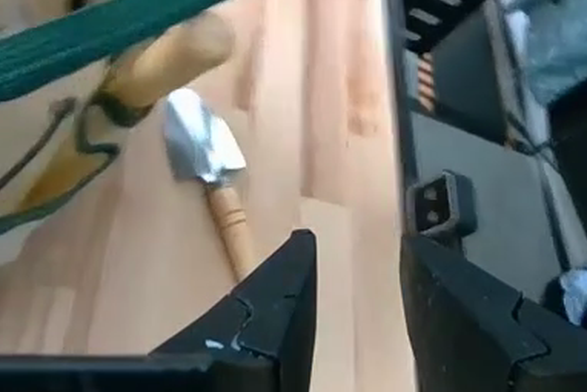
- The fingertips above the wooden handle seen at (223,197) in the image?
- No.
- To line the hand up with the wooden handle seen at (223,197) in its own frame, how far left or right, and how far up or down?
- 69 mm to the left, then 73 mm down.
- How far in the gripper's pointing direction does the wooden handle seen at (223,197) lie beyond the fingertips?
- 210 mm.
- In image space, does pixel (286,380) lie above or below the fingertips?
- Below.
